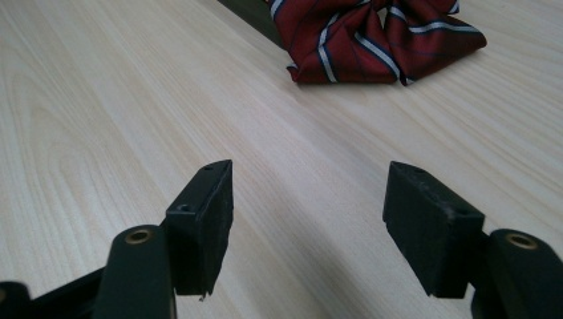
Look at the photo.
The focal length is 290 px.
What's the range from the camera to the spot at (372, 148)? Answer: ~0.170 m
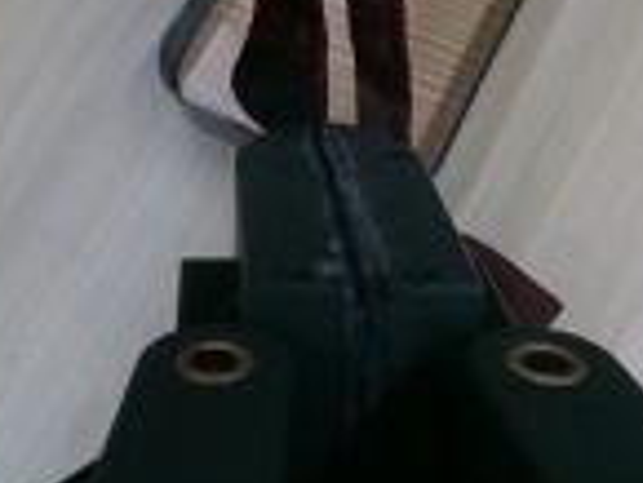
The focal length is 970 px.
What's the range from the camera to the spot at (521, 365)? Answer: ~0.078 m
